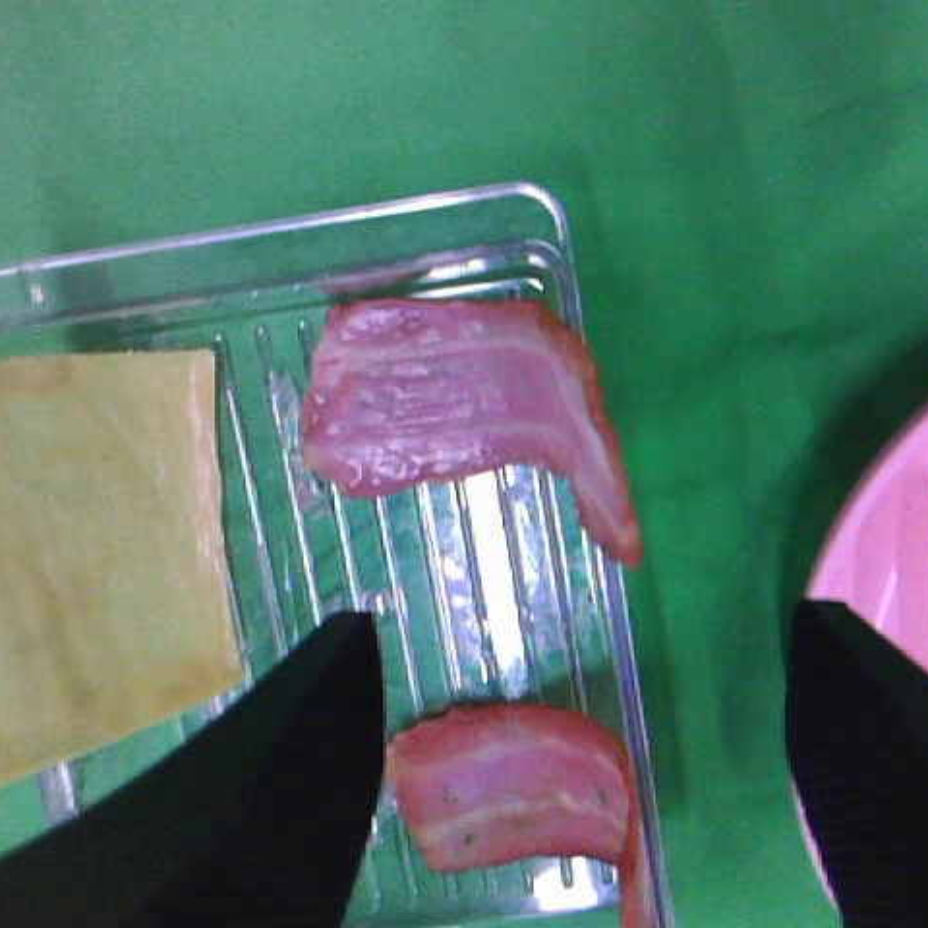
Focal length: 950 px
The lateral move that lines the hand up with the yellow cheese square at [99, 627] is 108 mm to the left.
Looking through the camera, the yellow cheese square at [99, 627] is about 221 mm away.
